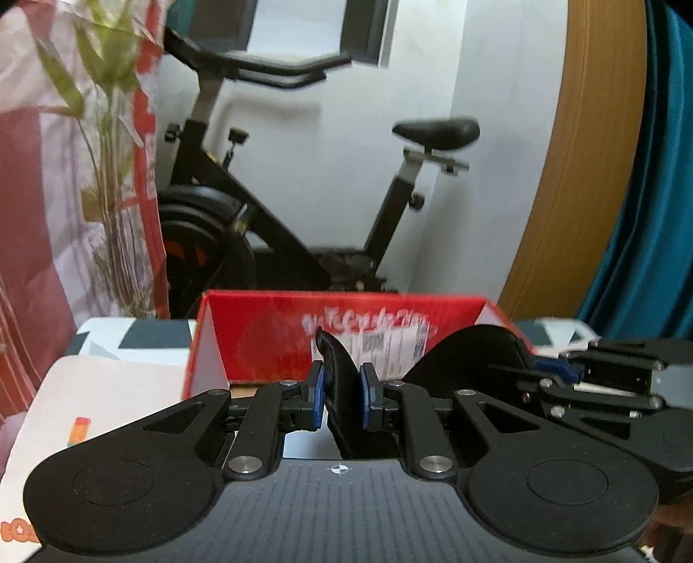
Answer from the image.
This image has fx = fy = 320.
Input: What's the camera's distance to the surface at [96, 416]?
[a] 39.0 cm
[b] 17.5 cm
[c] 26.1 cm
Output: [c]
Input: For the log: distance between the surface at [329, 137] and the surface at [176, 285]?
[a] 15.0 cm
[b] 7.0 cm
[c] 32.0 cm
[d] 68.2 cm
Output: [d]
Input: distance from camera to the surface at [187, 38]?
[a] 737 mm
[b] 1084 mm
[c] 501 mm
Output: [c]
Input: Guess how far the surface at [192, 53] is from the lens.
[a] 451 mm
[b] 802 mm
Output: [a]
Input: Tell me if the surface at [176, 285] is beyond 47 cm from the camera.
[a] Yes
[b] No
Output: [a]
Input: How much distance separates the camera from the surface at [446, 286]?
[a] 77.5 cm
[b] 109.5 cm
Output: [b]
